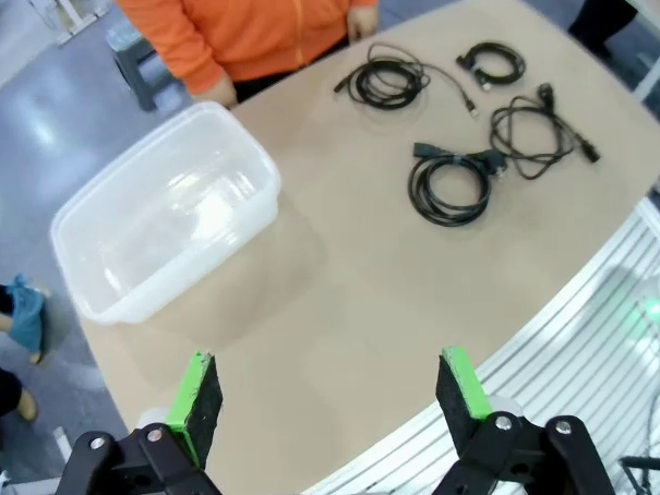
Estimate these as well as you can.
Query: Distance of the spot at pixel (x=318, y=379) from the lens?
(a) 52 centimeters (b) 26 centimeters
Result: a
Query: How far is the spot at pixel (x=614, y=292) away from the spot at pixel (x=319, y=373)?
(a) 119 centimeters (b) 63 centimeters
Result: b
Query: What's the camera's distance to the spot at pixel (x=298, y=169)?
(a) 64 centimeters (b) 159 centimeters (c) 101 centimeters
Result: a
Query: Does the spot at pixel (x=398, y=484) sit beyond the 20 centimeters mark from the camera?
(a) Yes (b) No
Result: a
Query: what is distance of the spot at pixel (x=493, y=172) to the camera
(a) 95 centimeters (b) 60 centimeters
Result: b
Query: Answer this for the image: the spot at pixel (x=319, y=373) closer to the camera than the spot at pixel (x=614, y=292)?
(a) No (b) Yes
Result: b
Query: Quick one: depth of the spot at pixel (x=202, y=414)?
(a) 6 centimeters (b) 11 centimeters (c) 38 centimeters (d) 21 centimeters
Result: b
